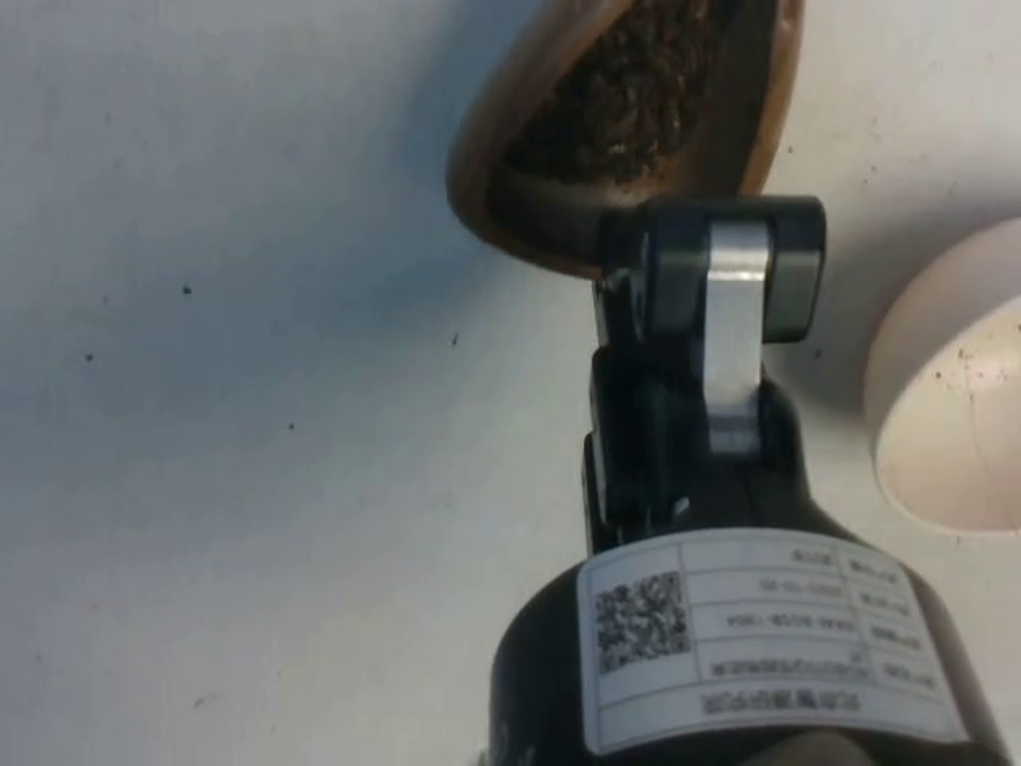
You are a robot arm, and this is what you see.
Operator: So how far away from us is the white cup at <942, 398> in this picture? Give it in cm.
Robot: 35.2
